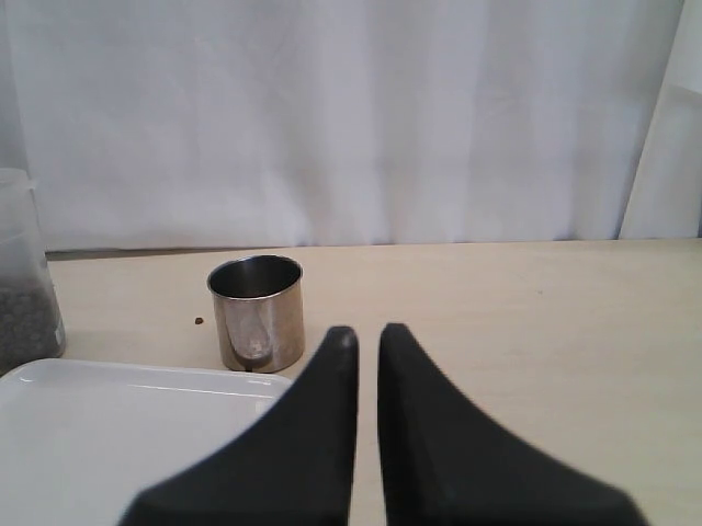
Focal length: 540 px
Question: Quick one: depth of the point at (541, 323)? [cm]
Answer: About 55.1 cm.

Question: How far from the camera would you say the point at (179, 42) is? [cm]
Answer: About 62.5 cm.

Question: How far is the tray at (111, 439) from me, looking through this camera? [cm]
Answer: About 41.5 cm.

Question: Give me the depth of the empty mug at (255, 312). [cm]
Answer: About 45.9 cm.

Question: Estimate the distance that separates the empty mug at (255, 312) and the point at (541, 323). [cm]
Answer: About 29.1 cm.

